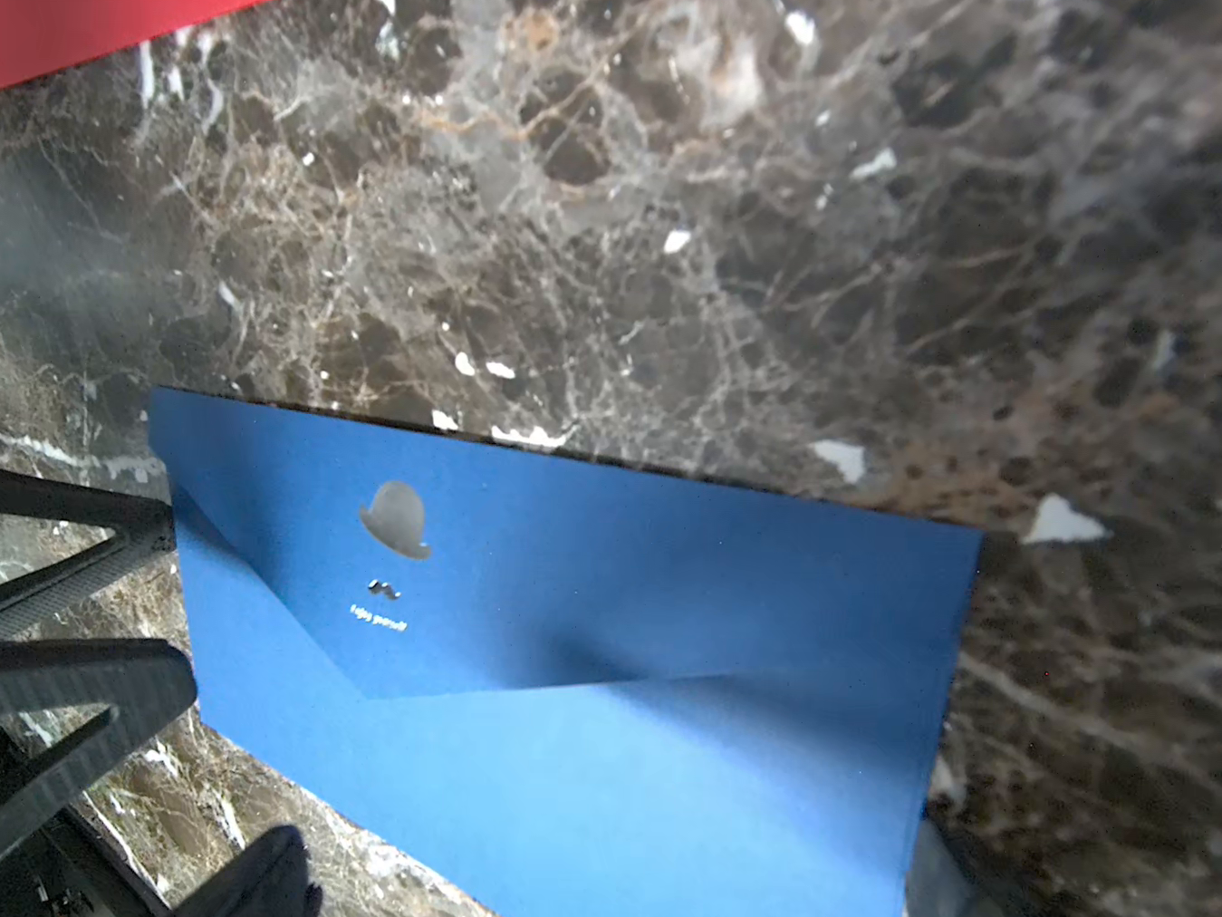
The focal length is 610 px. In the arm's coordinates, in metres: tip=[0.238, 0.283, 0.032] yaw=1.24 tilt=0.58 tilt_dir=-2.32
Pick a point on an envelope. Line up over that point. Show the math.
Envelope: pixel (594, 696)
Where the gripper would land: (677, 761)
Gap right in the image: about -0.019 m
Gap up in the image: about 0.008 m
Image right, in the arm's axes = (cos(yaw), sin(yaw)) = (cos(1.24), sin(1.24)) = (0.325, 0.946)
Image up, in the arm's axes = (-sin(yaw), cos(yaw)) = (-0.946, 0.325)
Move = gap right * image right + gap up * image up = -0.019 * (0.325, 0.946) + 0.008 * (-0.946, 0.325) = (-0.014, -0.015) m
Target = tip + move = (0.238, 0.283) + (-0.014, -0.015) = (0.224, 0.268) m
Length of the move = sqrt((-0.014)^2 + (-0.015)^2) = 0.021 m
Already lined up (within 0.02 m)? 0.021 >= 0.02, so no
